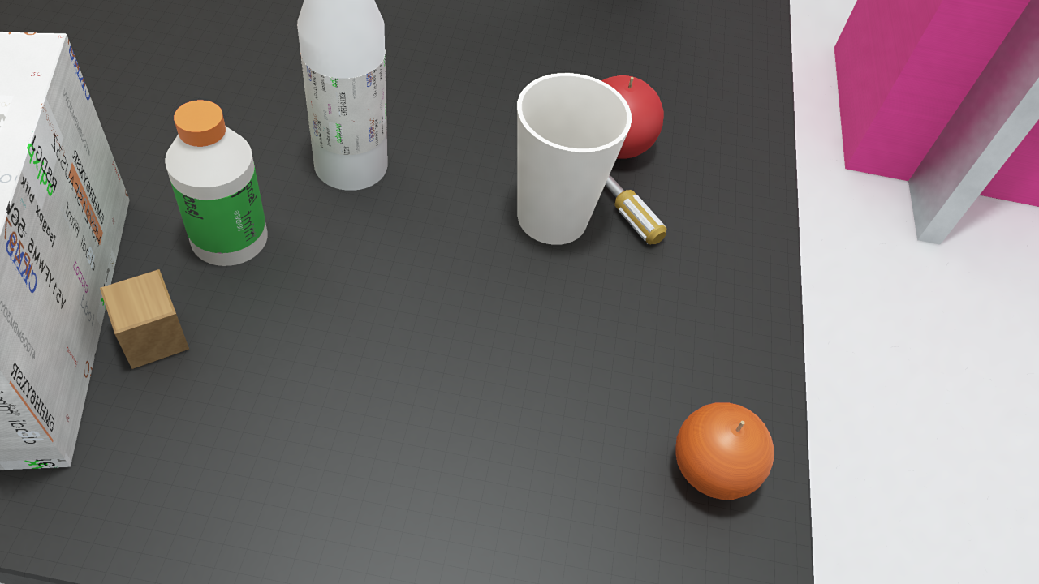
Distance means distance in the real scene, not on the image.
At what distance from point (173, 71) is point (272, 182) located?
0.532ft

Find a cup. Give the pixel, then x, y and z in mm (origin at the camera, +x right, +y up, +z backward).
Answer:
(561,171), at (29, 85, -605)

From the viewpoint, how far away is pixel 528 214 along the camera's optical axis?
2.187 ft

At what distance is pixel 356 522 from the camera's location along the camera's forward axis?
0.534m

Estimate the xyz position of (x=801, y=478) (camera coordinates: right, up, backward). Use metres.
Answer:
(0.192, -0.127, -0.585)

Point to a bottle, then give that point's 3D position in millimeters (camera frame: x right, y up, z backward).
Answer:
(215, 186), at (-203, 70, -572)

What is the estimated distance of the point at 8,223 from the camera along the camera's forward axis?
17.89 inches

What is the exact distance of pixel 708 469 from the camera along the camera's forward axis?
0.533 m

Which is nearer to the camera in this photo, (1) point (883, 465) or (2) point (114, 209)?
(2) point (114, 209)

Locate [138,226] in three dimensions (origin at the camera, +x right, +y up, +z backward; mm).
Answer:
(-289, 50, -651)

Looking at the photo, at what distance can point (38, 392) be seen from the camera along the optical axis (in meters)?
0.489

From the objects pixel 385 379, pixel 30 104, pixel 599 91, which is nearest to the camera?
pixel 30 104

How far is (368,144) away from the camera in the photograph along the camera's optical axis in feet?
2.175

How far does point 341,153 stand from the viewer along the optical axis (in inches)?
26.07

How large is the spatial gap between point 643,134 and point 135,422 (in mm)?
438

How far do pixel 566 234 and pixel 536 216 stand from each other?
3.1 cm

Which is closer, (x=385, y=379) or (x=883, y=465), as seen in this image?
(x=385, y=379)

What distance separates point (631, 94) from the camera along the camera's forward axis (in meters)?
0.704

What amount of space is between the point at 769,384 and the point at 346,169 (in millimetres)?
362
